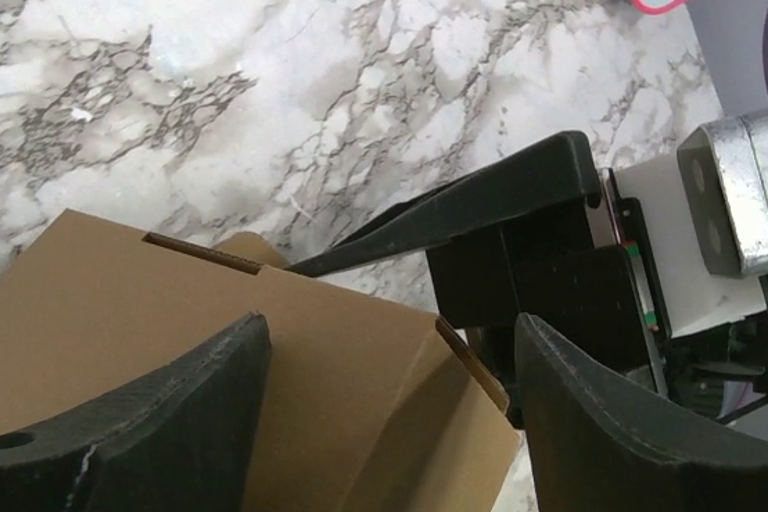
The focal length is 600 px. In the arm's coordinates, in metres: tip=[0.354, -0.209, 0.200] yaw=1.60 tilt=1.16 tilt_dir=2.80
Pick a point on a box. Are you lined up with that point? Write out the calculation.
Box: pixel (386, 434)
Going straight down, the gripper lands at: (389, 327)
Gap right in the picture ≈ -0.008 m
Gap up in the picture ≈ -0.024 m
Picture right, in the arm's axes = (cos(yaw), sin(yaw)) = (cos(1.60), sin(1.60)) = (-0.029, 1.000)
Picture up, in the arm's axes = (-sin(yaw), cos(yaw)) = (-1.000, -0.029)
Move = gap right × picture right + gap up × picture up = -0.008 × (-0.029, 1.000) + (-0.024) × (-1.000, -0.029) = (0.024, -0.007) m
New position = tip + move = (0.354, -0.209) + (0.024, -0.007) = (0.378, -0.216) m
Distance to move = √(0.024² + (-0.007)²) = 0.025 m
Lined up (within 0.02 m)? 0.025 ≥ 0.02, so no
